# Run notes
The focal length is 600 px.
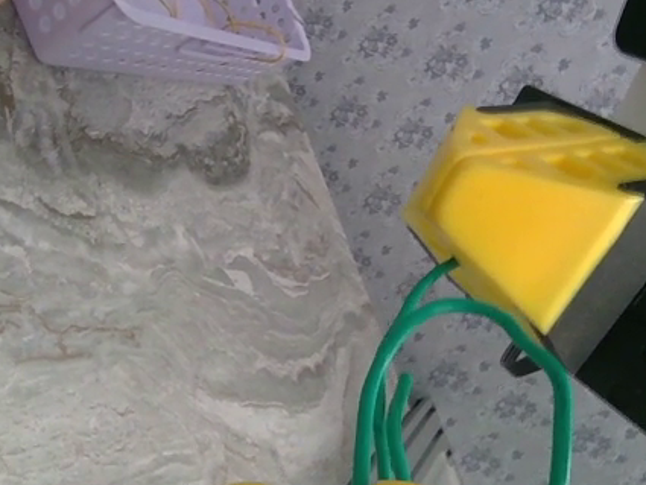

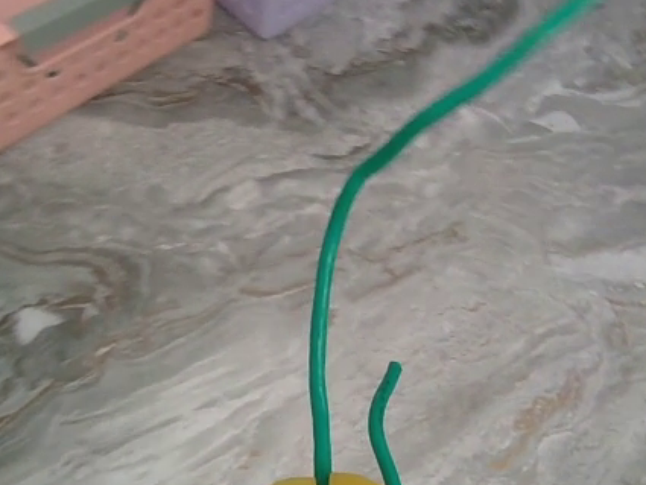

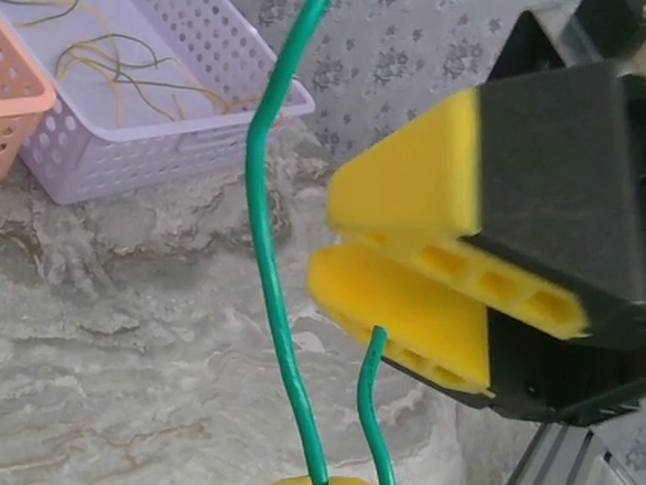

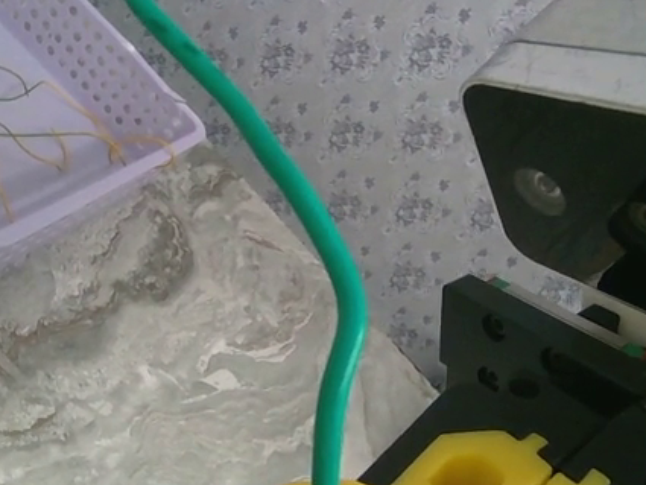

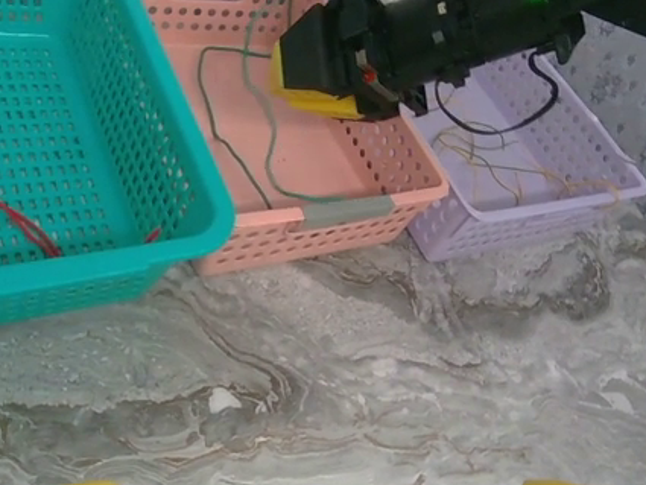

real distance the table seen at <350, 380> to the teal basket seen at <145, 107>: 24.7 centimetres
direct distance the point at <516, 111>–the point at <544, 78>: 5.7 centimetres
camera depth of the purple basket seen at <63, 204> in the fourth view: 38.9 centimetres
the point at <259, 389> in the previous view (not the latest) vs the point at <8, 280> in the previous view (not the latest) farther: The point at <259, 389> in the previous view (not the latest)
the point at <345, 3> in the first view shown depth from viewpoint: 73.7 centimetres
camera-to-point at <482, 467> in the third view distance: 51.4 centimetres
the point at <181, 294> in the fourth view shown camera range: 52.0 centimetres
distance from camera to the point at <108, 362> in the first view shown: 34.6 centimetres
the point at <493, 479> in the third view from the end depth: 51.3 centimetres
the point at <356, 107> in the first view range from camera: 74.7 centimetres
